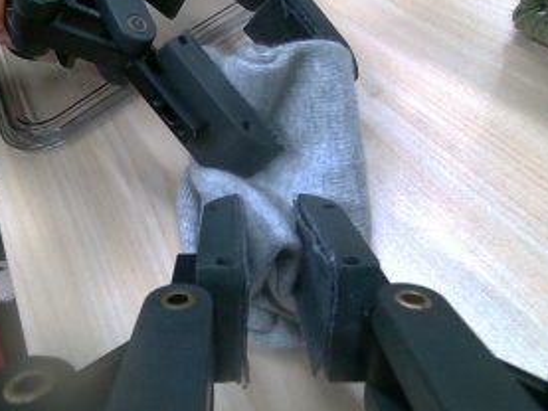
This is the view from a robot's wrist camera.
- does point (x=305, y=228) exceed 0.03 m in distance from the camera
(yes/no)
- Yes
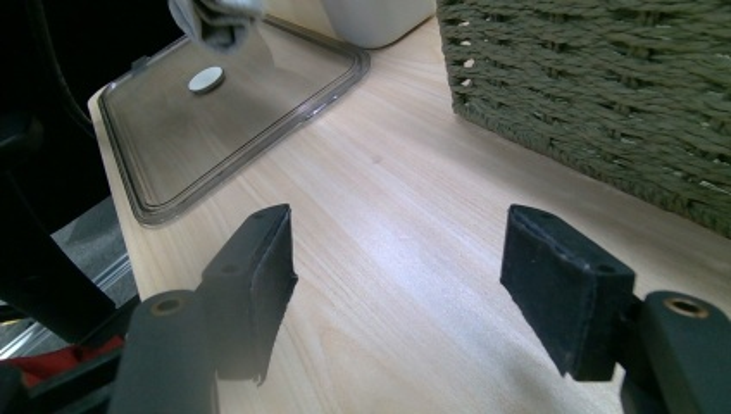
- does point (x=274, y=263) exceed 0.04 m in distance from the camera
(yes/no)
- Yes
